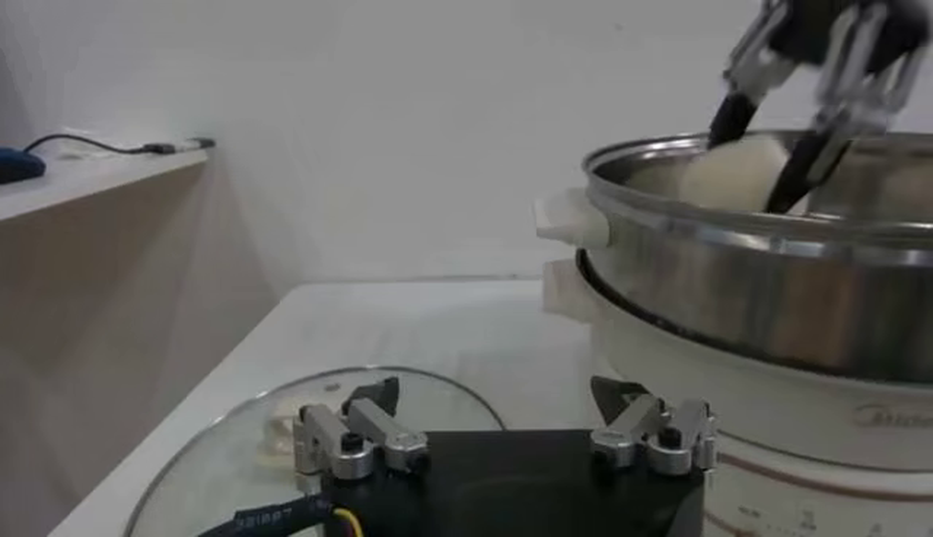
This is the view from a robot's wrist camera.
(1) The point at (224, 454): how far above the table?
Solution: Its height is 0 millimetres.
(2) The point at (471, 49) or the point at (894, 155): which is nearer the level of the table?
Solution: The point at (894, 155) is lower.
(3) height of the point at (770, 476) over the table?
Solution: Its height is 75 millimetres.
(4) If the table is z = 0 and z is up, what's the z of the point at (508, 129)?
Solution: Its height is 212 millimetres.
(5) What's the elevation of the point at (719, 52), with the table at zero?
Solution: It's 290 millimetres up.
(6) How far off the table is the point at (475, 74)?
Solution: Its height is 281 millimetres.
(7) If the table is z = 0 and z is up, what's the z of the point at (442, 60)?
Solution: It's 300 millimetres up.
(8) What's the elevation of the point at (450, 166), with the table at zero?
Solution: It's 167 millimetres up.
